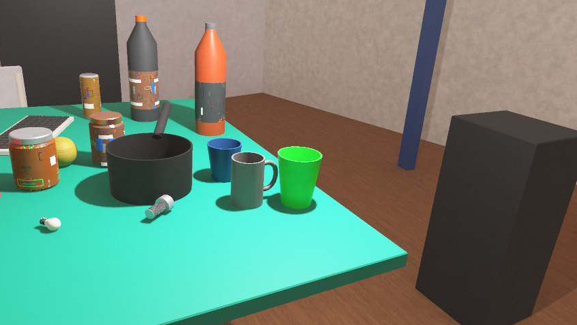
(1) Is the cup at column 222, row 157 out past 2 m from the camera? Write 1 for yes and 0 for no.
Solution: 0
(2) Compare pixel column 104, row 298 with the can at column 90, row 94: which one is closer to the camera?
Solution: Pixel column 104, row 298.
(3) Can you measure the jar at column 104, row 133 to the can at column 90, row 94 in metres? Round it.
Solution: 0.41 m.
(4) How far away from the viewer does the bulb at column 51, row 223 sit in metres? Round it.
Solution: 0.73 m.
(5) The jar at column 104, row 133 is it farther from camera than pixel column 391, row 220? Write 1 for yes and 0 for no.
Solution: 0
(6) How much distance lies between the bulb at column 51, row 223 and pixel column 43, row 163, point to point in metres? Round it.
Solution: 0.18 m.
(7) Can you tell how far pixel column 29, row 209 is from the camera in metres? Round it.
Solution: 0.80 m.
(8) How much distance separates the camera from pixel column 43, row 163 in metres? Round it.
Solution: 0.85 m.
